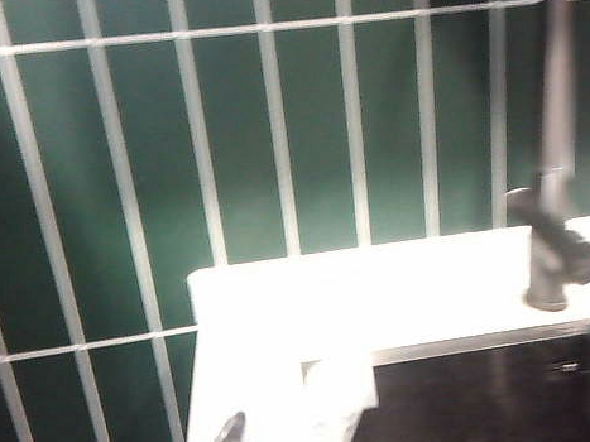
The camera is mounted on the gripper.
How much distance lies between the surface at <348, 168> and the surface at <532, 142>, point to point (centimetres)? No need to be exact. Around 20 cm, point to point.
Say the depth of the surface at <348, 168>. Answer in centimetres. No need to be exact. The camera is 58 cm from the surface at <348, 168>.
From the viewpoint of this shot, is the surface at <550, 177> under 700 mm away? Yep.
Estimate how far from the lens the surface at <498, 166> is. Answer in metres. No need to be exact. Looks like 0.60 m.
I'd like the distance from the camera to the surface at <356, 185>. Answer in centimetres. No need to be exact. Maybe 59 cm.
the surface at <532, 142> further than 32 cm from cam Yep.
